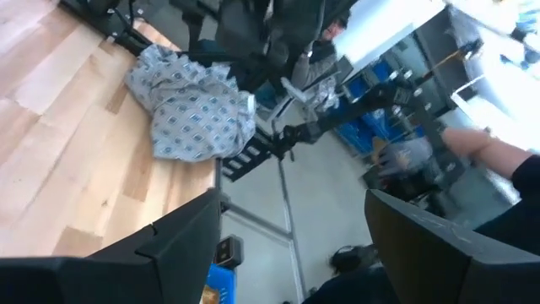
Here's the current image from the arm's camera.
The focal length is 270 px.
Q: Which direction and how far sideways to align the fingertips with the blue basket at column 220, row 279?
A: Left by 0.091 metres
Q: how much further forward from the gripper tips to the blue basket at column 220, row 279
A: 0.238 metres
Q: How much do I need to move up or down, in my own frame, to center the gripper on the blue basket at column 220, row 279?
A: Down by 0.275 metres
